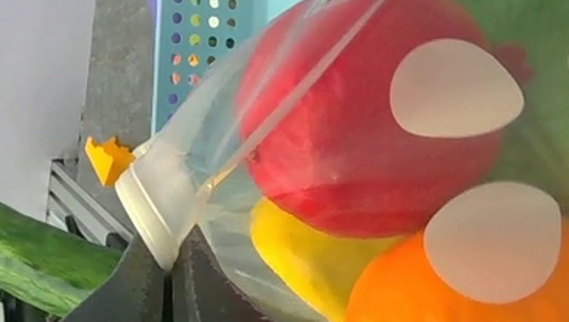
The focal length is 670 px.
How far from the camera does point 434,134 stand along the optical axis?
168 millimetres

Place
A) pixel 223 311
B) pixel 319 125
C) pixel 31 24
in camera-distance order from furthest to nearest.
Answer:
pixel 31 24
pixel 319 125
pixel 223 311

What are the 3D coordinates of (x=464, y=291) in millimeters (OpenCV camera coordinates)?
(39, 29, 158)

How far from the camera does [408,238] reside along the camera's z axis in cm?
16.5

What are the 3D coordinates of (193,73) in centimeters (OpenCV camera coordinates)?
(-7.0, -6.6, 50.6)

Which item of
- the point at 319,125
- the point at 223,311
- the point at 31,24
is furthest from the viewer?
the point at 31,24

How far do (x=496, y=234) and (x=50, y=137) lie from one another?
31.29 inches

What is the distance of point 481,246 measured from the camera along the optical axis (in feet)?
0.535

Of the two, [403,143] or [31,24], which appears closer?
[403,143]

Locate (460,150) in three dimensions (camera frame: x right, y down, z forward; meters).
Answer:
(0.041, -0.003, 0.170)

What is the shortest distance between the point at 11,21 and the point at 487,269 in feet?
2.491

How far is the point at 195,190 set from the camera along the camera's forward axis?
14.0 centimetres

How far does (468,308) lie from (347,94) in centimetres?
5.6

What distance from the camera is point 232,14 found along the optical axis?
1.704 feet

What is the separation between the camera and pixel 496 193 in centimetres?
16.9

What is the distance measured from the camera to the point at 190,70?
503 mm

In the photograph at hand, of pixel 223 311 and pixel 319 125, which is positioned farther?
pixel 319 125

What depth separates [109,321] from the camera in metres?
0.087

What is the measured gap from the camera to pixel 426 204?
166mm

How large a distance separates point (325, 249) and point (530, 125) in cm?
6.0

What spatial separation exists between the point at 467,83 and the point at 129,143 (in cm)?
57.5

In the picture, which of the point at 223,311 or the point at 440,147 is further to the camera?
the point at 440,147

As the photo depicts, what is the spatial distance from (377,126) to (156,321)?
0.091 m
